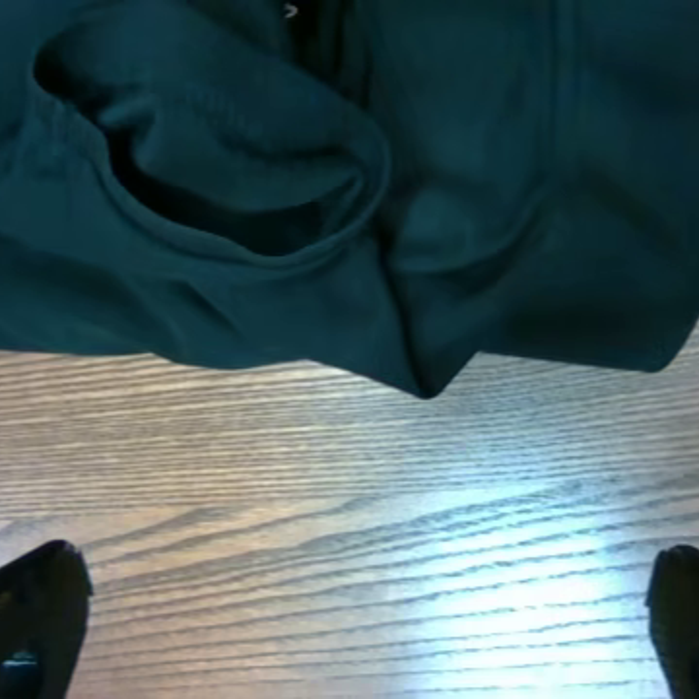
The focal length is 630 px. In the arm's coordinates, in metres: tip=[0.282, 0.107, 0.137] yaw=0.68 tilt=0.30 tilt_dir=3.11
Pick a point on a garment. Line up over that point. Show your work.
Garment: pixel (383, 187)
Spot straight below the gripper: (459, 355)
Offset right in the image ≈ -0.028 m
Offset up in the image ≈ 0.060 m
Image right, in the arm's axes = (cos(yaw), sin(yaw)) = (cos(0.68), sin(0.68)) = (0.778, 0.629)
Image up, in the arm's axes = (-sin(yaw), cos(yaw)) = (-0.629, 0.778)
Move = offset right * image right + offset up * image up = -0.028 * (0.778, 0.629) + 0.060 * (-0.629, 0.778) = (-0.060, 0.029) m
Target = tip + move = (0.282, 0.107) + (-0.060, 0.029) = (0.222, 0.136) m
Distance to move = sqrt((-0.060)^2 + 0.029^2) = 0.067 m
Already lined up (within 0.02 m)? 0.067 >= 0.02, so no
